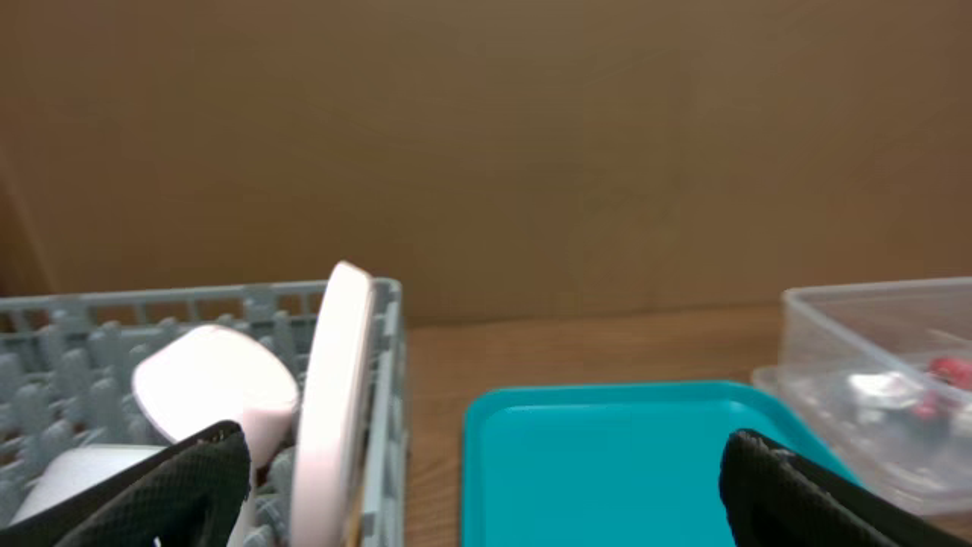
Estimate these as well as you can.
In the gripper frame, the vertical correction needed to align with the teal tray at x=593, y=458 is 253 millimeters down.
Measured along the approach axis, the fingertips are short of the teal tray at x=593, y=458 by 238 millimeters.
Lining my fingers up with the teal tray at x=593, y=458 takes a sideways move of 91 millimeters right.
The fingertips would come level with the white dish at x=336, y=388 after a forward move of 110 millimeters.
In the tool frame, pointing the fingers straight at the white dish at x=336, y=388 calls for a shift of 69 millimeters left and 75 millimeters down.
